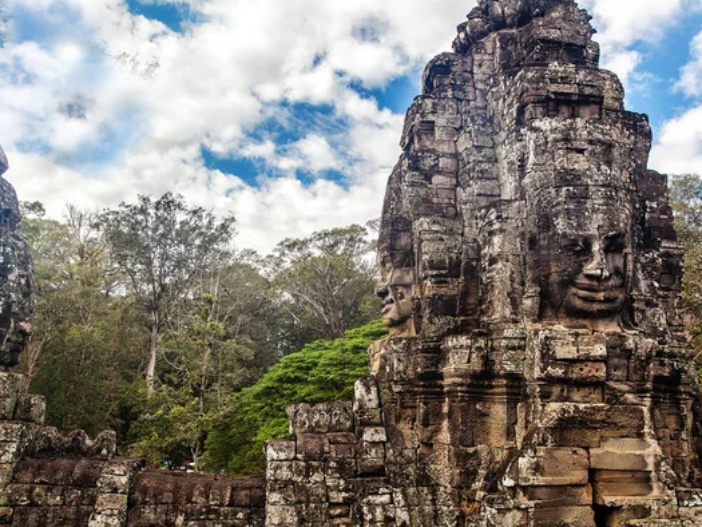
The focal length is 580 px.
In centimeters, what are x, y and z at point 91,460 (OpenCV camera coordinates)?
(-279, 212, 629)

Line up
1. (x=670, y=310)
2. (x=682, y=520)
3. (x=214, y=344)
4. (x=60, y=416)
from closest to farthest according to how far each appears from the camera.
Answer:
(x=682, y=520) → (x=670, y=310) → (x=60, y=416) → (x=214, y=344)

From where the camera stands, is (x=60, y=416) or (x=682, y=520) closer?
(x=682, y=520)

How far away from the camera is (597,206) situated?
5.56 metres

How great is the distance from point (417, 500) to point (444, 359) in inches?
56.3

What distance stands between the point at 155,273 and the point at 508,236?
68.7 ft

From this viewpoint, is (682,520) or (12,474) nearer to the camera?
(682,520)

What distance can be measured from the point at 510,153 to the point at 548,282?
5.06ft

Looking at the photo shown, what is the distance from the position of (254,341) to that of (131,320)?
23.2ft

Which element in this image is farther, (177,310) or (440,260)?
(177,310)

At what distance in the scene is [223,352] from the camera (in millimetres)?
22236

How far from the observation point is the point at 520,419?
5518mm

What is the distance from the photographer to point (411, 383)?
20.6 ft

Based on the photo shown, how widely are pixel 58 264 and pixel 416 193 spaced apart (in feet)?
71.0

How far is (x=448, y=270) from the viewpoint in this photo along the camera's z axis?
6.57 m

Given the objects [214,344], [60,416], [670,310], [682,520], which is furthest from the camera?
[214,344]

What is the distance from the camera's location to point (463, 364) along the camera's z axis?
5769 mm

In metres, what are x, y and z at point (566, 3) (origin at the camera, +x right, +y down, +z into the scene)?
(2.51, -3.04, 6.80)

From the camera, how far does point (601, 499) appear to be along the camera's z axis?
16.1ft

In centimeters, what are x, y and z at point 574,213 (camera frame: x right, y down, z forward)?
(213, -48, 555)

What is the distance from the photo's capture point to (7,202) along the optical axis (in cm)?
727

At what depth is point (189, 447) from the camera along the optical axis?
64.5 ft

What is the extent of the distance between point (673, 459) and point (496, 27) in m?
5.45
